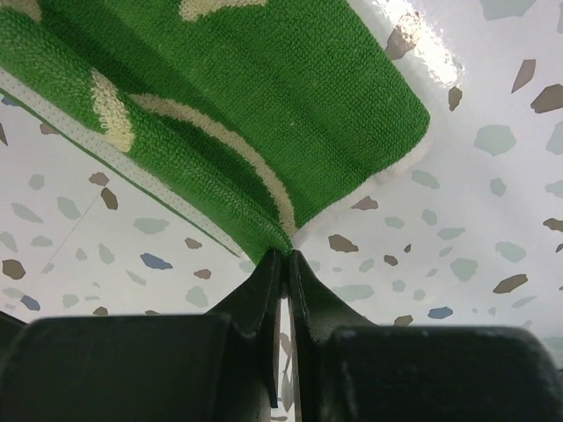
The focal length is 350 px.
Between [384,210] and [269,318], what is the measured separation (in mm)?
123

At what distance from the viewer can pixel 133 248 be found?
208mm

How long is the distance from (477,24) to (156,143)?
0.438 feet

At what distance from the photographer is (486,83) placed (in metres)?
0.15

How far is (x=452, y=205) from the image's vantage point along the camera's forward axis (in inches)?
7.13

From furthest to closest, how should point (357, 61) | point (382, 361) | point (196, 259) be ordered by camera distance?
point (196, 259), point (357, 61), point (382, 361)

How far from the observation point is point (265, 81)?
14.4 cm

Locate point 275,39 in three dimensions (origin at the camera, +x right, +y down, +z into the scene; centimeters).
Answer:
(-0.5, -6.9, 13.3)

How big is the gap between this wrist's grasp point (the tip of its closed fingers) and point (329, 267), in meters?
0.07

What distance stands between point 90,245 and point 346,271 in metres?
0.16

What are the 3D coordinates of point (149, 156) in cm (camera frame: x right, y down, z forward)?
(-5.4, -2.3, 13.4)

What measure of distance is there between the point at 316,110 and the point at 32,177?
0.506 ft

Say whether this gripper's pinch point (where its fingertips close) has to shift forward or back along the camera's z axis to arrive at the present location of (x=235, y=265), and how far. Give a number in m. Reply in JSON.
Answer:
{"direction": "forward", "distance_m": 0.062}

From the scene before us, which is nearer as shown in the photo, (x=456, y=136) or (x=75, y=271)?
(x=456, y=136)

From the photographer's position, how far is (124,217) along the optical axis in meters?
0.20

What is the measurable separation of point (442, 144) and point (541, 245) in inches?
3.62

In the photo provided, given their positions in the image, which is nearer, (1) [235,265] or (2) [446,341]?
(2) [446,341]

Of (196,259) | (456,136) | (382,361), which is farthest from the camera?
(196,259)

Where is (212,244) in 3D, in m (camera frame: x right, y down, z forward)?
(-0.045, 0.017, 0.204)

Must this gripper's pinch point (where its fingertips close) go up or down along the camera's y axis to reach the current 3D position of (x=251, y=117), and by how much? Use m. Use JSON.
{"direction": "up", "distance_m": 0.062}

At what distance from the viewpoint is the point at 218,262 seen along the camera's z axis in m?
0.21

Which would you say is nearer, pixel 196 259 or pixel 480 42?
pixel 480 42

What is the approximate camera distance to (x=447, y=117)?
155 millimetres

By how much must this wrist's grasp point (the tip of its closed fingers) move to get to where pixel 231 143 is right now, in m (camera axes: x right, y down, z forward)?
(-0.025, -0.052, 0.012)

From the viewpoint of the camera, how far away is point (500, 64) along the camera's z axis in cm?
14.2

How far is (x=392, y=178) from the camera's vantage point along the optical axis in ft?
0.57
